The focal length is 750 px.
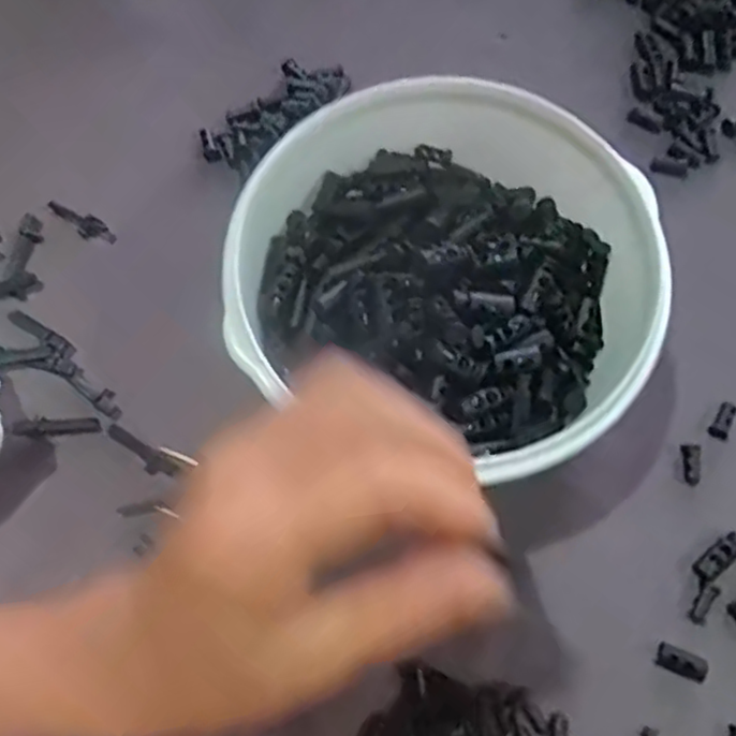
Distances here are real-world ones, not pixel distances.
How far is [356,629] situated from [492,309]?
0.14 metres

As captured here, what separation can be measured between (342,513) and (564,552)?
0.17m

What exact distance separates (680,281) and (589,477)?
0.10 metres

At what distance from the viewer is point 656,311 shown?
0.907 ft

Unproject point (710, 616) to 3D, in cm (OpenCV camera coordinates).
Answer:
(14.0, 10.2, 30.8)

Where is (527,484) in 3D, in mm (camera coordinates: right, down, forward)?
(69, 51, 328)

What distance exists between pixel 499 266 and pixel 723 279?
0.13 metres

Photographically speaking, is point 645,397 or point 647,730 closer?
point 647,730

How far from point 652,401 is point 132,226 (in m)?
0.26

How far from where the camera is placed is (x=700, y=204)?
36.8cm

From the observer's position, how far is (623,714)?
296 mm

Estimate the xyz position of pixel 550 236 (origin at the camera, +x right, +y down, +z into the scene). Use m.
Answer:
(0.075, -0.054, 0.310)

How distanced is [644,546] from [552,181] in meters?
0.16

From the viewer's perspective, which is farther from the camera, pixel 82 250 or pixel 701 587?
pixel 82 250

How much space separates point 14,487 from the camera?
0.33 meters

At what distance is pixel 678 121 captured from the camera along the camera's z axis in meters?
0.38

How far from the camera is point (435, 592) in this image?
0.19 meters

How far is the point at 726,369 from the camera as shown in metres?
0.34

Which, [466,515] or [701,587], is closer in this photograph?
[466,515]

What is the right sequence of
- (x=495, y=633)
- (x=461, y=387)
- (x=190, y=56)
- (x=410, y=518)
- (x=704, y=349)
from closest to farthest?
(x=410, y=518)
(x=461, y=387)
(x=495, y=633)
(x=704, y=349)
(x=190, y=56)

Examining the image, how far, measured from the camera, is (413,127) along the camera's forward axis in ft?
1.07

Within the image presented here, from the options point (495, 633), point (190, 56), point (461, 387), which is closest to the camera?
point (461, 387)

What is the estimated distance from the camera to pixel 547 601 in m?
0.31
